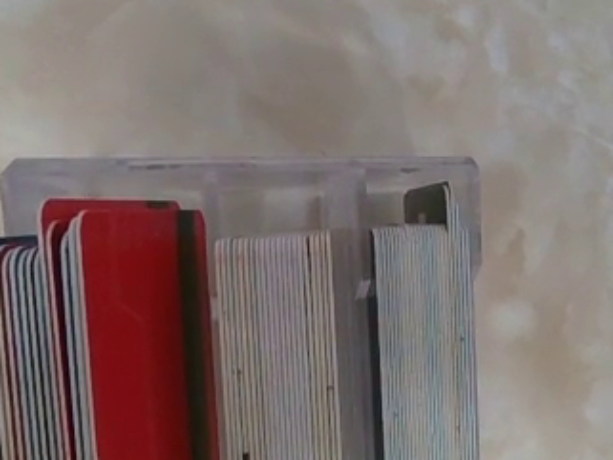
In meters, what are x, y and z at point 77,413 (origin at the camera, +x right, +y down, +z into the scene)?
(-0.031, 0.025, 0.099)

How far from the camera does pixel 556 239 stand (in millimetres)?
238

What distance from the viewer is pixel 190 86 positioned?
184 millimetres

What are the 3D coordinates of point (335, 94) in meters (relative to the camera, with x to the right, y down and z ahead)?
(0.007, -0.036, 0.202)

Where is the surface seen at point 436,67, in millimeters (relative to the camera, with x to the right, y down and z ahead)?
(36, -45, 217)

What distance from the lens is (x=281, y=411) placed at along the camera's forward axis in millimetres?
127

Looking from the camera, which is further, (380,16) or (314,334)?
(380,16)

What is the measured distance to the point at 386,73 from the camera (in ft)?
0.688

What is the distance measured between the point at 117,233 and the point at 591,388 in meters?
0.190

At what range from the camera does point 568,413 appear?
0.239 m

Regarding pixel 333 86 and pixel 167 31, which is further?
pixel 333 86

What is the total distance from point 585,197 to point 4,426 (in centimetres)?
19.6

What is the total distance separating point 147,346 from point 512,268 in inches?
5.79

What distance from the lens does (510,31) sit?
230 millimetres

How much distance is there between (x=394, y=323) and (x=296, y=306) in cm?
2.2

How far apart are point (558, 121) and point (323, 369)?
0.142 m

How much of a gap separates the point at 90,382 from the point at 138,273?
0.018 metres

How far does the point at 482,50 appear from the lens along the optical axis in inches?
8.85

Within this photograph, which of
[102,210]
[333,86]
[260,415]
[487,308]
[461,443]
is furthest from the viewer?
[487,308]

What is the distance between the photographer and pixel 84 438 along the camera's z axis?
0.325ft

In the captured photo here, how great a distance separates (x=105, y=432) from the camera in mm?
101

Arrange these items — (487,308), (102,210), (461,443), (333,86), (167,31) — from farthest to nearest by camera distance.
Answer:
(487,308), (333,86), (167,31), (461,443), (102,210)

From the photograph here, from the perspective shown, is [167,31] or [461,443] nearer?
[461,443]
